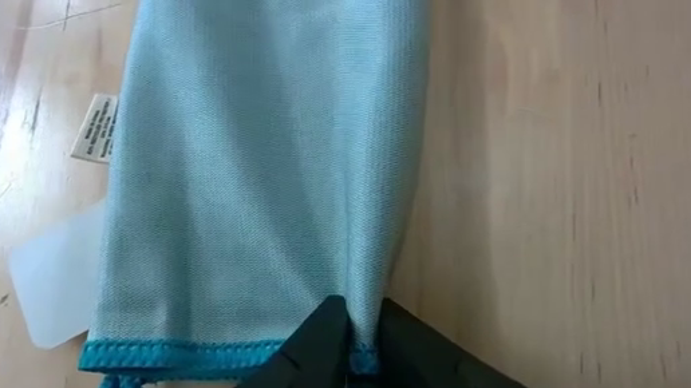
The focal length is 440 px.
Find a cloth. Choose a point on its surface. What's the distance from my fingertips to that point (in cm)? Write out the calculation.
Where the fingertips would meet: pixel (365, 320), depth ≈ 11.0 cm
Cloth: pixel (267, 138), depth ≈ 11.0 cm
Ahead = object depth − fingertip depth = 11.0 − 11.0 = 0.0 cm
Right of the fingertips ≈ -2.5 cm
Down from the fingertips ≈ -4.6 cm
Straight-line distance = √(ahead² + right² + down²) = √(0.0² + (-2.5)² + (-4.6)²) = 5.2 cm
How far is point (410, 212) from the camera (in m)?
0.098
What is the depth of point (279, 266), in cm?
10.3
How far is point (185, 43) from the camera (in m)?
0.114
